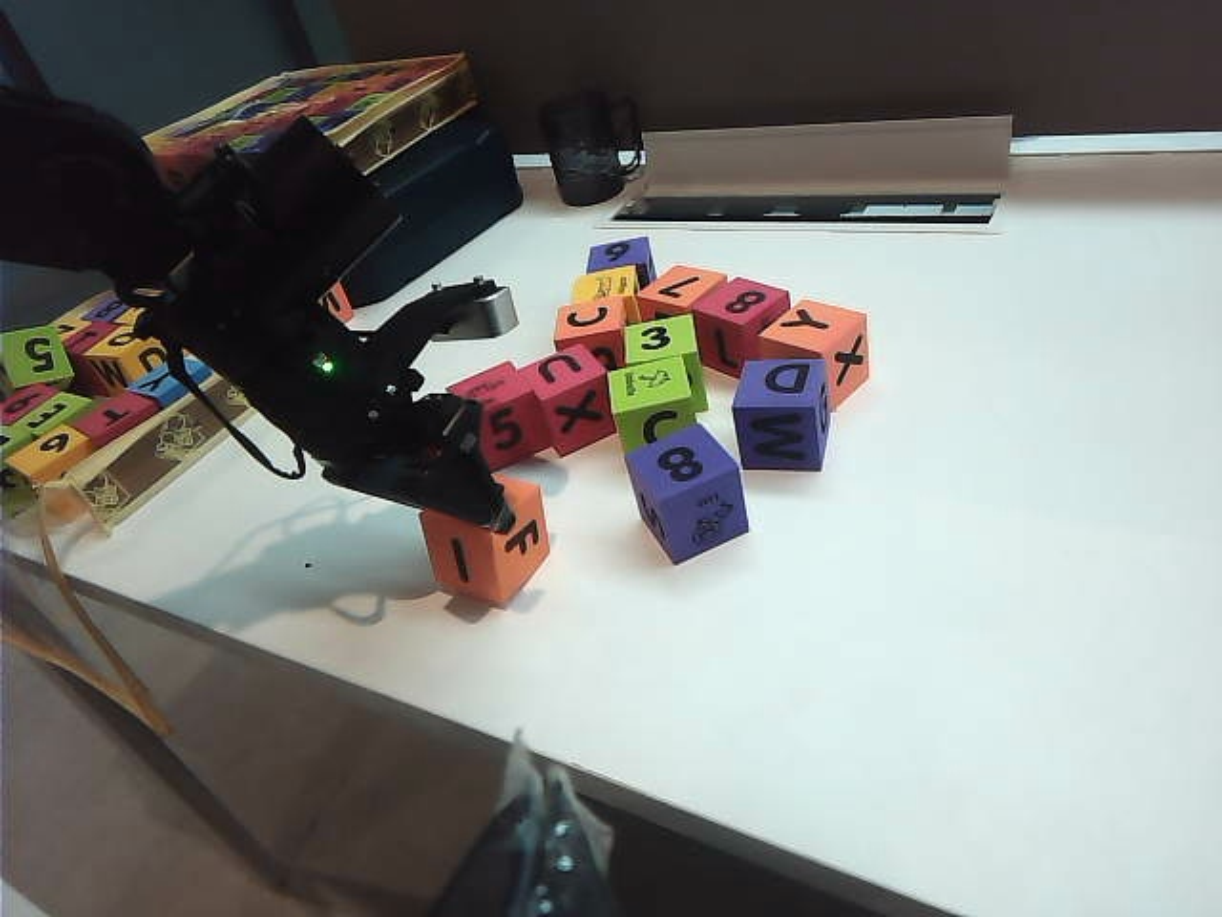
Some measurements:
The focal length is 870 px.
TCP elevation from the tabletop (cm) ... 27.3
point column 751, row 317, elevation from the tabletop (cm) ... 4.8
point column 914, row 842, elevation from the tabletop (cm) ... 0.0
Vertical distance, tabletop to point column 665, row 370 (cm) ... 4.9
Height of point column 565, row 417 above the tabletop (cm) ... 2.7
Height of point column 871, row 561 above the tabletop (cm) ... 0.0
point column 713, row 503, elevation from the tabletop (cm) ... 3.3
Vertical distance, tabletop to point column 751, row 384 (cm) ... 4.9
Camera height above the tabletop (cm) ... 35.7
